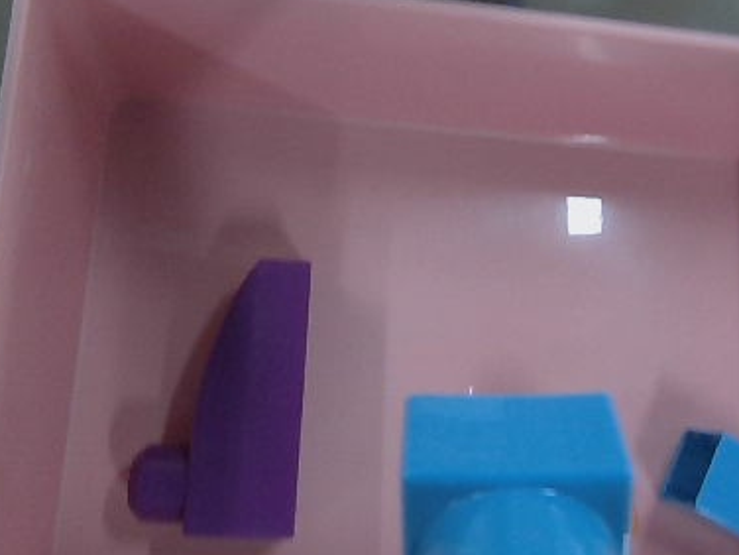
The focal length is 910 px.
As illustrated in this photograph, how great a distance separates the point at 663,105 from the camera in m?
0.349

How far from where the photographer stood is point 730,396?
381mm

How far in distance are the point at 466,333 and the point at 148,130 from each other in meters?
0.151

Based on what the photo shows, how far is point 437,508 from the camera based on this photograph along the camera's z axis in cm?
14.7

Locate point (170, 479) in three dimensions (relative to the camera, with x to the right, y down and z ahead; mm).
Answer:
(-70, 71, 337)

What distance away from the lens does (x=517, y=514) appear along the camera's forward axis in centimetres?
13.8

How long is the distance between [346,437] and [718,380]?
15.9 centimetres

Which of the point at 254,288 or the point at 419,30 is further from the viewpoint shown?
the point at 254,288

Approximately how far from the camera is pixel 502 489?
14.4cm

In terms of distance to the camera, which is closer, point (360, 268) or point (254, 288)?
point (254, 288)

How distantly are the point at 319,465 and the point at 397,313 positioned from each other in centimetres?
6.6

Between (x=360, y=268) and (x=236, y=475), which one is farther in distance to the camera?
(x=360, y=268)

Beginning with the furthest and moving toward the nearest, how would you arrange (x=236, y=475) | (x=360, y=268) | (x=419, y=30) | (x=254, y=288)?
(x=360, y=268)
(x=254, y=288)
(x=236, y=475)
(x=419, y=30)

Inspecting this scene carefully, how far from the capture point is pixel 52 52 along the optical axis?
0.290 m

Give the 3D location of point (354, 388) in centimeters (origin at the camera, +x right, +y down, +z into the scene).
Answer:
(-0.5, 4.3, 36.4)

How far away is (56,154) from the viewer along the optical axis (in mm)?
302

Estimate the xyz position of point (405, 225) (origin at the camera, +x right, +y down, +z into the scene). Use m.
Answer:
(0.015, -0.021, 0.374)

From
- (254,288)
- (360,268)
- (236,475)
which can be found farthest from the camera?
(360,268)

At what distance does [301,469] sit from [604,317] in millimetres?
138

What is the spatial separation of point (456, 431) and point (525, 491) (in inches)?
0.65

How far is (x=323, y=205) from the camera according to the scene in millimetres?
371

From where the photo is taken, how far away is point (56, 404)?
0.331 m

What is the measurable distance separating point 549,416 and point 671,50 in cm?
19.4
